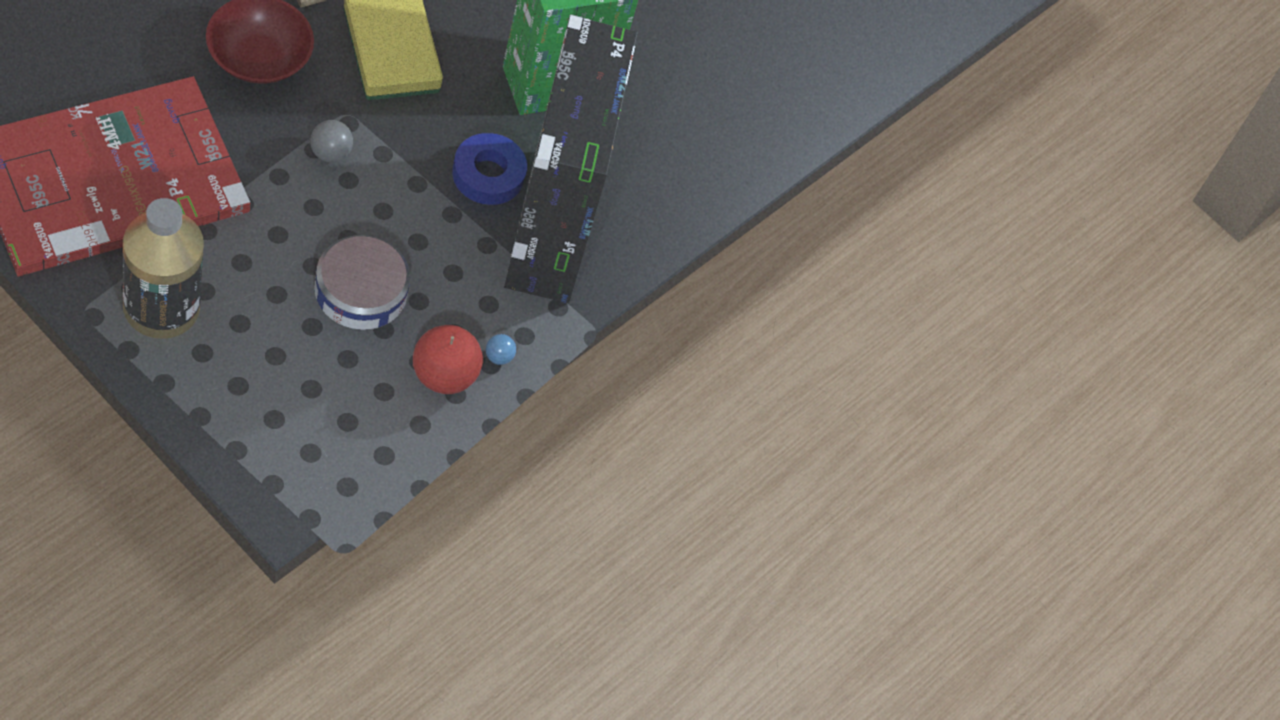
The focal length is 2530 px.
- The box at (571, 158) — depth?
a) 4.2 metres
b) 2.2 metres
- b) 2.2 metres
- Would you say the book at (110, 173) sits under 1.2 metres away from the camera?
a) Yes
b) No
- b) No
- Distance of the book at (110, 173) relative to pixel (363, 38)?
a) 0.3 metres
b) 0.1 metres
c) 0.5 metres
d) 0.2 metres
- a) 0.3 metres
